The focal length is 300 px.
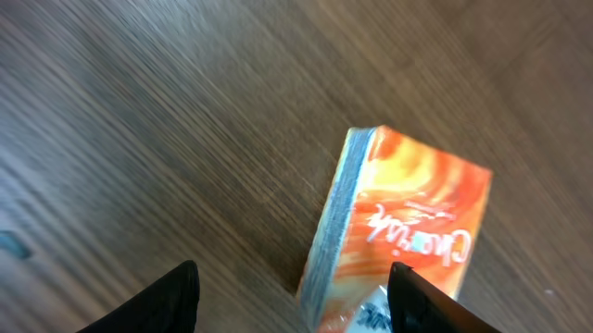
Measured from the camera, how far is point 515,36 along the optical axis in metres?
0.145

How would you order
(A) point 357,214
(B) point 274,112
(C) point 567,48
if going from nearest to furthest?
(A) point 357,214, (B) point 274,112, (C) point 567,48

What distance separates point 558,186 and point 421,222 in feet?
0.345

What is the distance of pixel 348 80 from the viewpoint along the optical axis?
0.417ft

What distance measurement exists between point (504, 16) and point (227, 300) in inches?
7.12

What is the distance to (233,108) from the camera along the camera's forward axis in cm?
11.7

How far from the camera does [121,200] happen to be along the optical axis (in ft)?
0.357

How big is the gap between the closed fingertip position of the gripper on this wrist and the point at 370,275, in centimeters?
2.5

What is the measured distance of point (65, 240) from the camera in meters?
0.105

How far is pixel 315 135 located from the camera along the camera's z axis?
0.406 feet

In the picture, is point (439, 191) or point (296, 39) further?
point (296, 39)

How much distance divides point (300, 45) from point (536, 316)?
0.565 ft

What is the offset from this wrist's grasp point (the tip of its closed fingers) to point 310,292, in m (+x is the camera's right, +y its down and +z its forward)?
(0.006, 0.010, 0.012)

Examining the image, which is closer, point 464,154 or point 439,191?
point 439,191

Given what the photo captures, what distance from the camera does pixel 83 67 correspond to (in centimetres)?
10.6

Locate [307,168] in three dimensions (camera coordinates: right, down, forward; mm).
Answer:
(6, 1, 123)

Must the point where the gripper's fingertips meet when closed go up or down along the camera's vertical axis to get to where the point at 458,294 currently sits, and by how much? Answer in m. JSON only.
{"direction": "down", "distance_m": 0.025}

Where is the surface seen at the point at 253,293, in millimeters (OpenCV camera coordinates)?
(-16, 51, 118)

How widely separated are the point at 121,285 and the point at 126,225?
0.87 inches

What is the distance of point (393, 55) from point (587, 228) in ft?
0.448

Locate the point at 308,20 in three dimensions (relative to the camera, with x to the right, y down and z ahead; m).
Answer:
(0.006, -0.060, 0.123)

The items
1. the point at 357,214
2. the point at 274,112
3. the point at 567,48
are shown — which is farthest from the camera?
the point at 567,48

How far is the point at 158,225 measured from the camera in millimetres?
111

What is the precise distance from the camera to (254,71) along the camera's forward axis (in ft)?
0.390

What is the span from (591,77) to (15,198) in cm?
26.1

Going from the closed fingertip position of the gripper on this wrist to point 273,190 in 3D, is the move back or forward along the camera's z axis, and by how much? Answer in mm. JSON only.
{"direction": "forward", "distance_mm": 25}

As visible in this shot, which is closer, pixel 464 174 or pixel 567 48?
pixel 464 174
